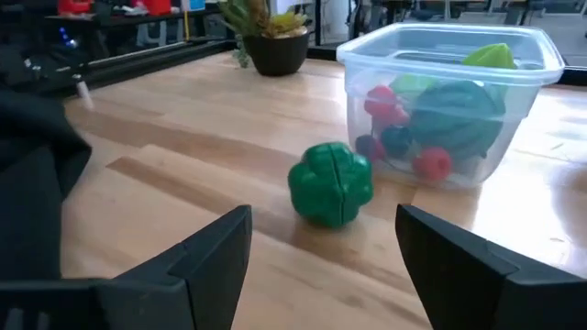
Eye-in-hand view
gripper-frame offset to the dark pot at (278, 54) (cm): 3.9 left, 5.5 up, 36.4 forward
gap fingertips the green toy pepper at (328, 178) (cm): 5.0
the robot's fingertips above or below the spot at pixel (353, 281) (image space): above
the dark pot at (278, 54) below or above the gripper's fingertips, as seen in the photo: above
